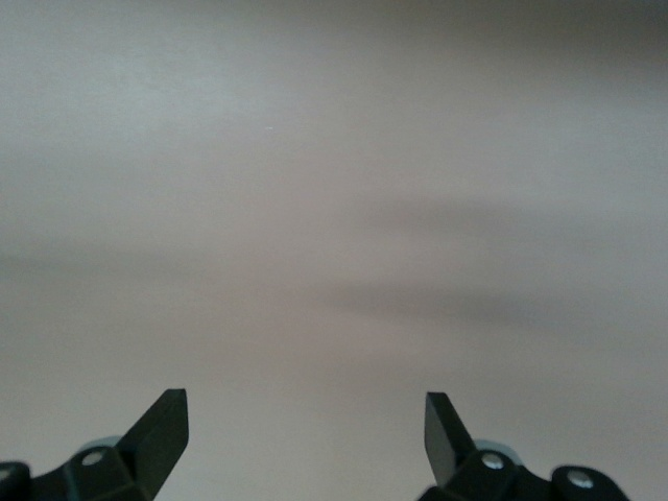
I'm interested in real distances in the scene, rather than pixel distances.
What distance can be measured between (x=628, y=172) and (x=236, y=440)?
535 mm

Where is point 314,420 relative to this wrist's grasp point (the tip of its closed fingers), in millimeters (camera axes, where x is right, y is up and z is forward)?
(-16, -144, 324)

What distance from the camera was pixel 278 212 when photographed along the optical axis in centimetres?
42.5

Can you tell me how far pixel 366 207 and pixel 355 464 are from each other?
32.4 centimetres

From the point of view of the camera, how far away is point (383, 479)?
509mm

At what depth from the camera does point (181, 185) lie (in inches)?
16.47

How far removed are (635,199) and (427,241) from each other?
22.0cm

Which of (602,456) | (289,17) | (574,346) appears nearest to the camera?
(289,17)

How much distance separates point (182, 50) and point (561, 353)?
1.701 ft

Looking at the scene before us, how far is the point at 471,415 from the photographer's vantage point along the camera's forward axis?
0.484 metres

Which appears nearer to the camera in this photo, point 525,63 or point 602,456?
point 525,63

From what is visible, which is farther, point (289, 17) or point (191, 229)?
point (191, 229)

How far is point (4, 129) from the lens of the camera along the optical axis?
0.406 m

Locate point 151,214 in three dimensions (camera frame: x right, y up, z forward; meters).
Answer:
(-0.196, 0.040, 0.426)

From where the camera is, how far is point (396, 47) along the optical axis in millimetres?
384

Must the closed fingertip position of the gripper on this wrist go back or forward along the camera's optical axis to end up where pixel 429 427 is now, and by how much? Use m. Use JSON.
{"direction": "back", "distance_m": 0.021}

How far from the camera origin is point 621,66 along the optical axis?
0.385 m

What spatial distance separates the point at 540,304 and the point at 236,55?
412mm

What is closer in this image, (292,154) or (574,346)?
(292,154)

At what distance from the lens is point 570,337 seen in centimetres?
45.8

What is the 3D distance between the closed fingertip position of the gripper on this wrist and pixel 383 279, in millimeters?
287

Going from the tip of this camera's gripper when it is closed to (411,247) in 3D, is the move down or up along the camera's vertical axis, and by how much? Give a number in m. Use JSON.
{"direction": "up", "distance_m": 0.064}

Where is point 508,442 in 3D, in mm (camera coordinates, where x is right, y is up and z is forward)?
(212, -234, 493)

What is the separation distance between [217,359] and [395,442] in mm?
238

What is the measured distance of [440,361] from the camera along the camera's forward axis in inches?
18.37

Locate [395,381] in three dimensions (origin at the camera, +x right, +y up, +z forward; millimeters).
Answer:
(69, -152, 473)

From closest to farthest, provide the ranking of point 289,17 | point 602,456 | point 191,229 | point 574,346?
point 289,17, point 191,229, point 574,346, point 602,456
